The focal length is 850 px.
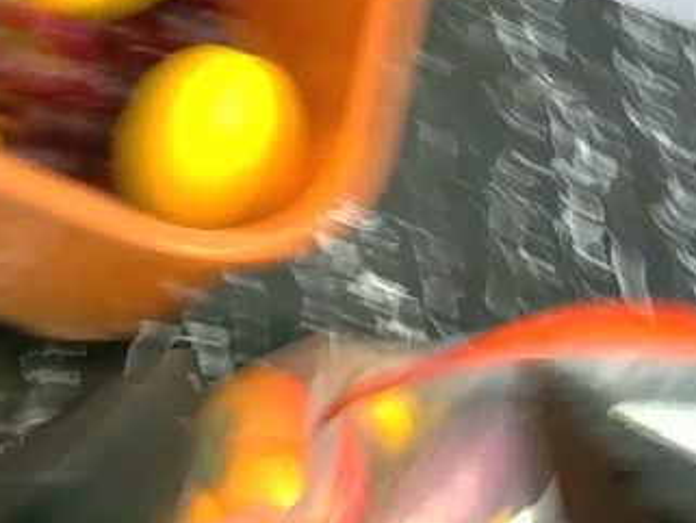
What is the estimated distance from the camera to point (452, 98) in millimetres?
613

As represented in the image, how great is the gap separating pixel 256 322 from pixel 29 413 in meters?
0.128

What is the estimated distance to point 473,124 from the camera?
0.614 m

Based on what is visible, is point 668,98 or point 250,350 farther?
point 668,98

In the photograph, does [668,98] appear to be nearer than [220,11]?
No

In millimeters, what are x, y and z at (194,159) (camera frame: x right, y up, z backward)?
(-61, 40, -337)

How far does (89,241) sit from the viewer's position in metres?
0.273

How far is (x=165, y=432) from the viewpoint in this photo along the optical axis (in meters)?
0.135

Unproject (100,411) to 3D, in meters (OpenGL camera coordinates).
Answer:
(-0.032, -0.020, -0.112)

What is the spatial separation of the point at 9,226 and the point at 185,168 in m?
0.080

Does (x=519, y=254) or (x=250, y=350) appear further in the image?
(x=519, y=254)

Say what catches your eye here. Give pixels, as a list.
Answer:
- bag (321,502)
- zipper (645,335)

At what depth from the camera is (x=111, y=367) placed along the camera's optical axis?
0.413 m

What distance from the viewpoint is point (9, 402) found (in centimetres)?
38.3

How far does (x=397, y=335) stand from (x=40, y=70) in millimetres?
249

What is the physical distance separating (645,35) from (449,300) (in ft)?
1.314

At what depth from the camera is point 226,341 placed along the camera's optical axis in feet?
1.470

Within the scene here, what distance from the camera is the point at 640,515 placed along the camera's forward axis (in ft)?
0.285
